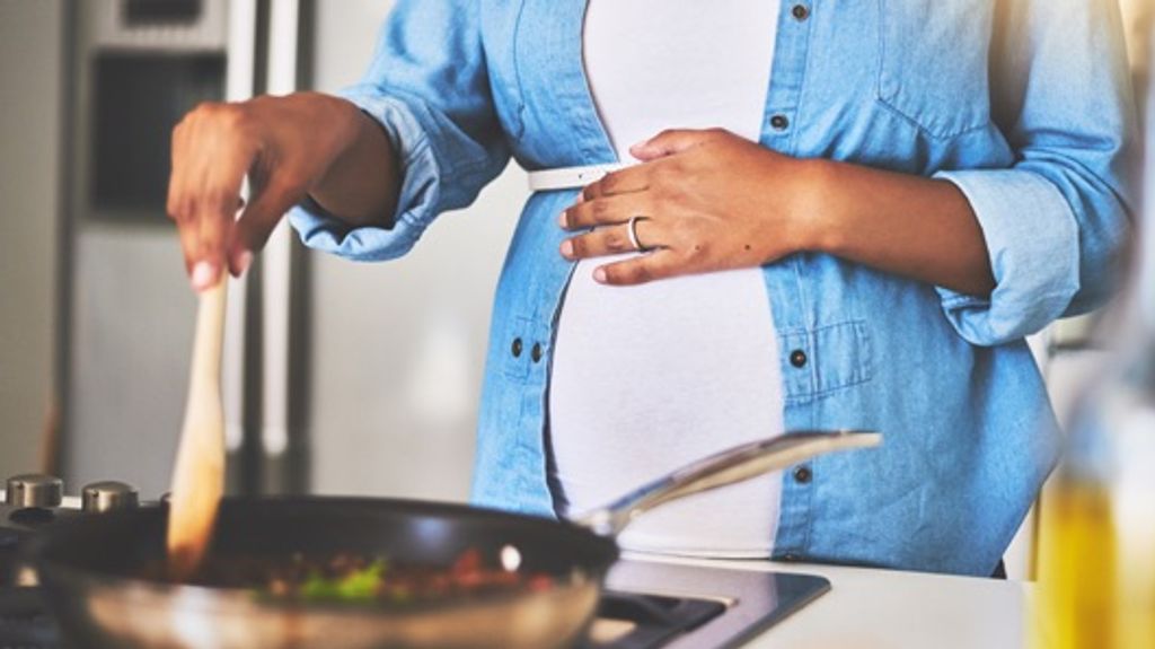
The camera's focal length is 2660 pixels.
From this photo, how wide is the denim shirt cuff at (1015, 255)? Around 10 cm.
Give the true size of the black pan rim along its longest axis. Around 28 cm.
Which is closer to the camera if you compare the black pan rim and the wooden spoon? The black pan rim.
